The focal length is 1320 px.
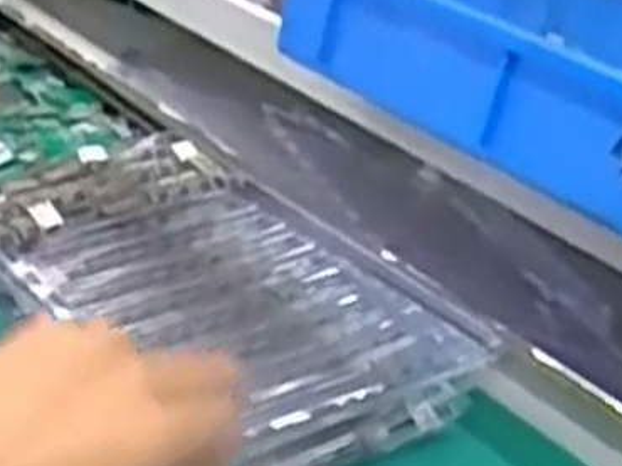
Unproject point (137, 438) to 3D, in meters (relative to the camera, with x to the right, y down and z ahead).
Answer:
(-0.054, 0.063, 0.403)

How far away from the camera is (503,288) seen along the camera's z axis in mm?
934

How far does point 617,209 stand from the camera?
2.316 ft

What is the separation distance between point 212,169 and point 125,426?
0.38m

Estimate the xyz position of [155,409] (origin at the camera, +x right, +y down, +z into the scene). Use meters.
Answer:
(-0.049, 0.055, 0.410)

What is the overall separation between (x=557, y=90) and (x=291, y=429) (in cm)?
25.7

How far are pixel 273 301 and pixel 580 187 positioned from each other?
0.580 ft

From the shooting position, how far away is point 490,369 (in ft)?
2.05

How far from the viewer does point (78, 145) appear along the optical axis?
0.86 meters

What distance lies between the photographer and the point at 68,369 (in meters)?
0.40

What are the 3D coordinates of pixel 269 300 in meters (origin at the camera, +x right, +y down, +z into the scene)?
(-0.021, 0.035, 0.684)

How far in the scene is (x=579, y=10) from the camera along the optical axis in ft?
3.29

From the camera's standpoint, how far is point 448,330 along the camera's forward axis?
0.64 m

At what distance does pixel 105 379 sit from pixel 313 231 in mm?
348

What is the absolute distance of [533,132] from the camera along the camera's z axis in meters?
0.73

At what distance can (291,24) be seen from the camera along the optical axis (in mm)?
878
